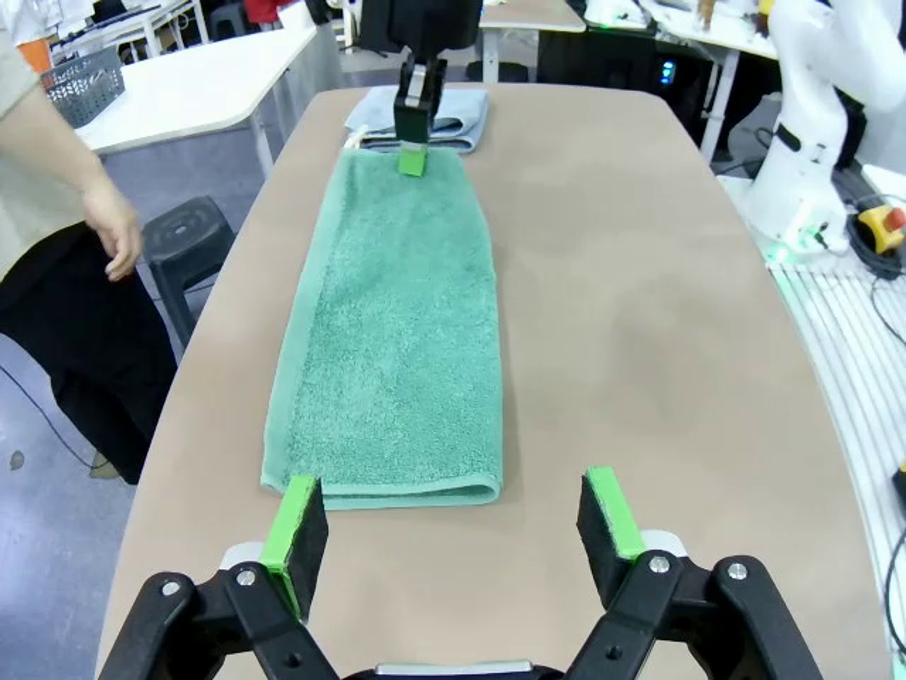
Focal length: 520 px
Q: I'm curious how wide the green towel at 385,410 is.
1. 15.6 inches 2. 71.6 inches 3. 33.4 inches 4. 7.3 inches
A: 4. 7.3 inches
